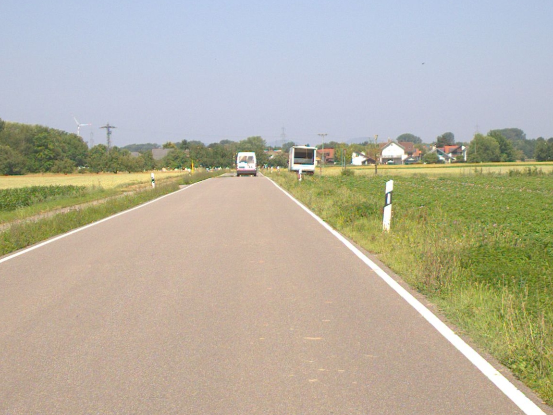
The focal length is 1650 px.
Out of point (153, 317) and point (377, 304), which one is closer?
point (153, 317)

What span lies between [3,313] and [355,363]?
211 inches

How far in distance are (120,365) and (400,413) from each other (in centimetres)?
281

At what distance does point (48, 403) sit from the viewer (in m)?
10.2

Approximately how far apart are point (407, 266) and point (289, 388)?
11186mm

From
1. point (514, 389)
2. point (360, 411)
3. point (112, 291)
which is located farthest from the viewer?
point (112, 291)

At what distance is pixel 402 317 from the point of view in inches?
600

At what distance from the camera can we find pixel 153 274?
20838 millimetres

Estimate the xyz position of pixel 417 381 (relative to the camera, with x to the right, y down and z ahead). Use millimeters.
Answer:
(941, 1151, 10991)

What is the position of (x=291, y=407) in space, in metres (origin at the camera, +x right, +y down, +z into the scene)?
(0.09, 1.19, 9.91)

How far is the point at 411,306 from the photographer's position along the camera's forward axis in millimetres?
16281

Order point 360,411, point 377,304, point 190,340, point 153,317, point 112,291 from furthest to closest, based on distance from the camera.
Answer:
point 112,291 → point 377,304 → point 153,317 → point 190,340 → point 360,411

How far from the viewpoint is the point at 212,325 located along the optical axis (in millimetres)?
14500

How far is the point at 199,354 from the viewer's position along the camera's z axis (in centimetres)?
1244

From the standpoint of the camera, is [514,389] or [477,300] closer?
[514,389]

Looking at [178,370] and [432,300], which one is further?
[432,300]

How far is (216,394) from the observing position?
410 inches

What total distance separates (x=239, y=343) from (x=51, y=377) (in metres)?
2.18

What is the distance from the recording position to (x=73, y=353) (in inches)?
502

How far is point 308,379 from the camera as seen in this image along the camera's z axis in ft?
36.4

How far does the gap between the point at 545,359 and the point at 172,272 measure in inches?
383

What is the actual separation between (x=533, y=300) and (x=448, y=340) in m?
0.81

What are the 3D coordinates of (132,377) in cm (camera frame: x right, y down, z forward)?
(-98, 115, 1122)
